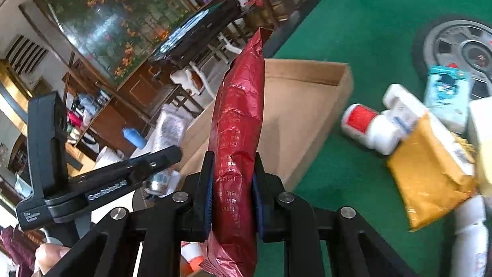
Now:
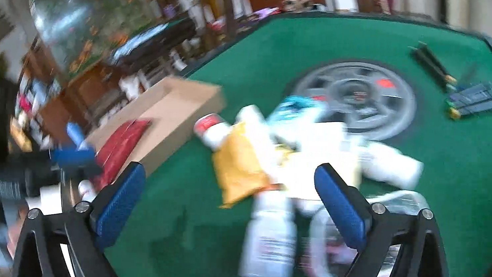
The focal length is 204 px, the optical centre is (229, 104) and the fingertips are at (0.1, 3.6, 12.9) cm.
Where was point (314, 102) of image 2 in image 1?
[461, 72]
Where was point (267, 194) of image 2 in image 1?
[472, 202]
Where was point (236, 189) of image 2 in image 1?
[429, 204]
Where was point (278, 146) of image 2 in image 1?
[453, 137]
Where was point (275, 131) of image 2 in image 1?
[439, 115]
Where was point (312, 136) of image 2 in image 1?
[488, 119]
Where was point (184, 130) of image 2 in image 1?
[327, 131]
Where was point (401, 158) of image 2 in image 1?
out of view
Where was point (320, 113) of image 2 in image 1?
[469, 86]
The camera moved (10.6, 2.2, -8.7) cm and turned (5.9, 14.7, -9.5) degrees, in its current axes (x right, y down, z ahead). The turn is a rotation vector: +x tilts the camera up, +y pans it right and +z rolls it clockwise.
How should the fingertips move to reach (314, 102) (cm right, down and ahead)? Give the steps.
Match in image 1: (461, 72)
Lens distortion: too large to triangulate
Depth by eye ≈ 25.2 cm
Right of the camera ≈ 11.1 cm
Down from the camera ≈ -0.3 cm
From the fingertips = (right, down, depth) − fingertips = (11.1, -0.3, 25.2) − (0.1, 3.6, 12.9) = (11.0, -3.9, 12.3) cm
Between the fingers? no
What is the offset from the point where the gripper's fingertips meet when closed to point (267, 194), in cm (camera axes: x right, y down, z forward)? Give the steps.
Match in image 1: (472, 202)
Lens distortion: too large to triangulate
Depth by eye ≈ 16.7 cm
Right of the camera ≈ 3.3 cm
Down from the camera ≈ 8.0 cm
From the fingertips = (right, down, depth) − fingertips = (3.3, 8.0, 16.7) − (0.1, 3.6, 12.9) = (3.2, 4.4, 3.8) cm
Between the fingers? no
